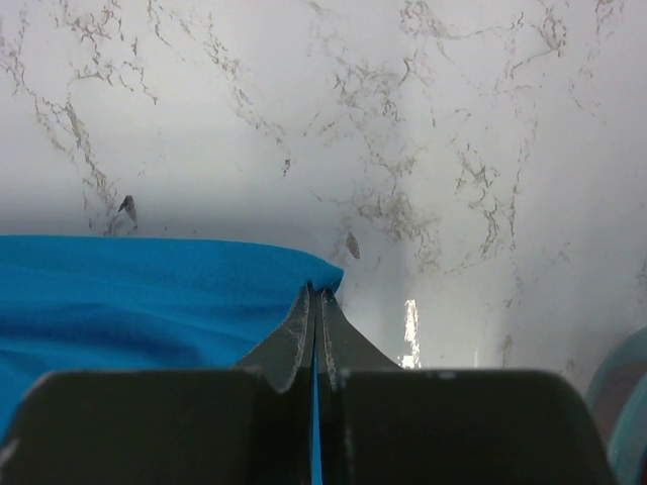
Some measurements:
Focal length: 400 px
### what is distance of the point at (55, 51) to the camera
I'd estimate 23 centimeters.

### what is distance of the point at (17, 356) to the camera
I'd estimate 23 centimeters.

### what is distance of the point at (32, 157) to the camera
I'd estimate 23 centimeters.

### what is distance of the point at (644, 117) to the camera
I'd estimate 19 centimeters.

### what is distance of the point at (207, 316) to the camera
I'd estimate 21 centimeters.

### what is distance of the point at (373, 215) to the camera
I'd estimate 21 centimeters.

